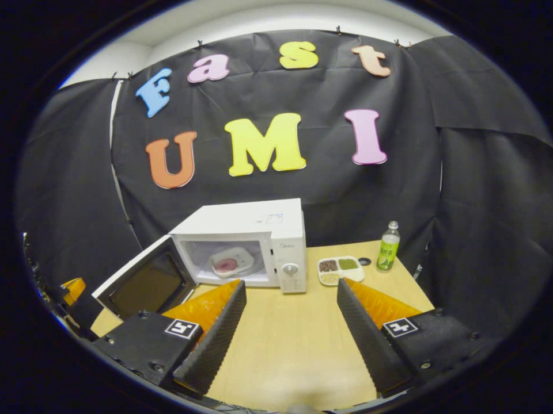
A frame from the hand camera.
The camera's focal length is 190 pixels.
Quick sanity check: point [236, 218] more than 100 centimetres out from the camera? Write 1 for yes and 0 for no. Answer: 0
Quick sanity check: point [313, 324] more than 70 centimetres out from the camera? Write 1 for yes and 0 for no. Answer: 0
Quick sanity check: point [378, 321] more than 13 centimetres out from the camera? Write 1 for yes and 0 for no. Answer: 0
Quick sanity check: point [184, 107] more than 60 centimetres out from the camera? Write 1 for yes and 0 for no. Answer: 1
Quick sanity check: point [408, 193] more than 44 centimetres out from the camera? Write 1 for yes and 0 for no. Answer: 1
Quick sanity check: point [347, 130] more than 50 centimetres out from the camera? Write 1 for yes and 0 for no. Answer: 1
